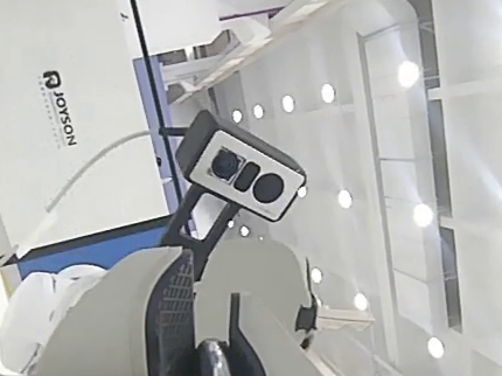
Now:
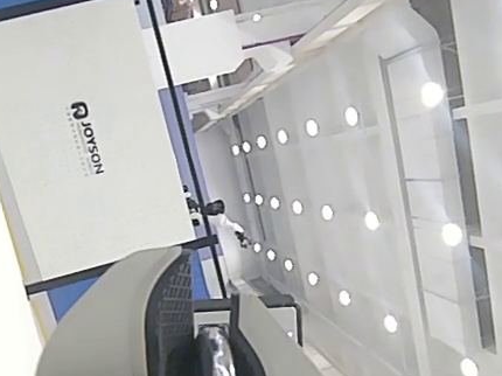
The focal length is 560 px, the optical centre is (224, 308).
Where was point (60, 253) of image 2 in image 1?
[31, 225]
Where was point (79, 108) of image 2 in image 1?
[52, 77]
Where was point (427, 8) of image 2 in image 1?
out of view
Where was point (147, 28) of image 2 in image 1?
out of view
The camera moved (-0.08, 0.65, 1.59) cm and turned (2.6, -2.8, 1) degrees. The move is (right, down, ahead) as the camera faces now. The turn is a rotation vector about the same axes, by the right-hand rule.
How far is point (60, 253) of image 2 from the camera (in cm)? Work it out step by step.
Match in image 1: (31, 225)
Lens distortion: small
Without the rotation = (31, 225) rotated by (-2.6, 2.8, -1) degrees = (61, 255)
Disparity in y = 255 - 253 = 2 px, too small to triangulate
Depth ≈ 330.7 cm
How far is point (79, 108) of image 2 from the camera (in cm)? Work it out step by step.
Match in image 1: (52, 77)
Lens distortion: small
Without the rotation = (52, 77) rotated by (-2.6, 2.8, -1) degrees = (81, 112)
Disparity in y = 112 - 108 = 4 px, too small to triangulate
Depth ≈ 312.7 cm
